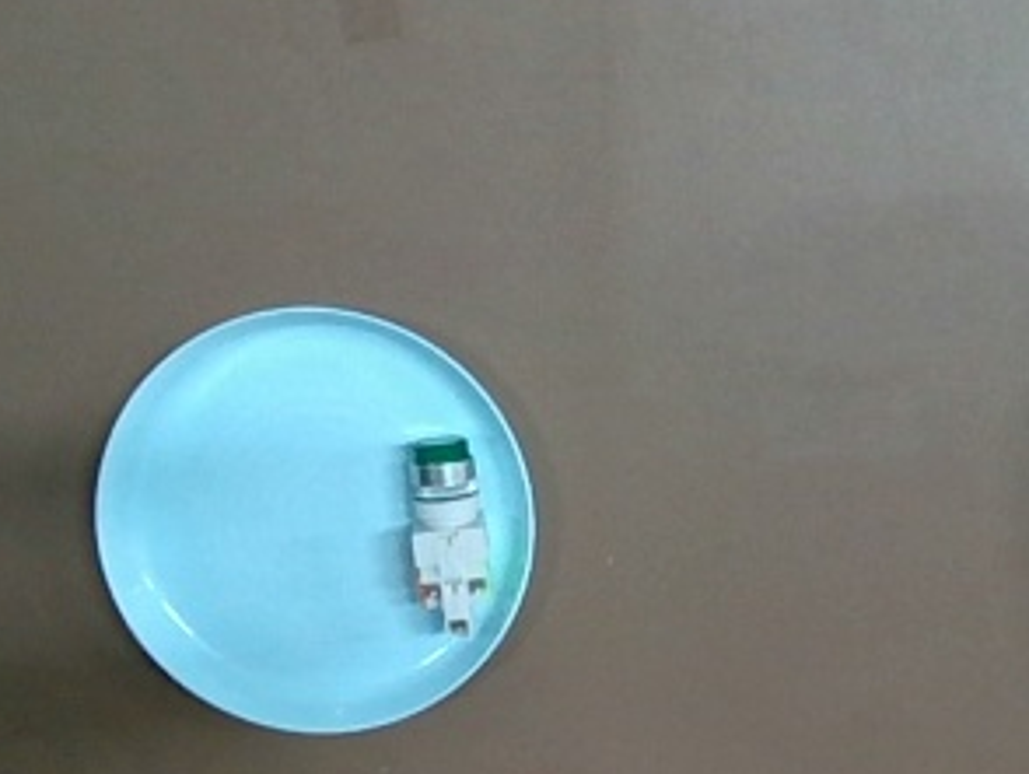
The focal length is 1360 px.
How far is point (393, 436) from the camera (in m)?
0.576
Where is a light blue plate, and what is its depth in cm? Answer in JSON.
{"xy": [253, 509], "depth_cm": 58.1}
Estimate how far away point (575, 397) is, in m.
0.579
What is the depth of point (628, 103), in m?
0.555
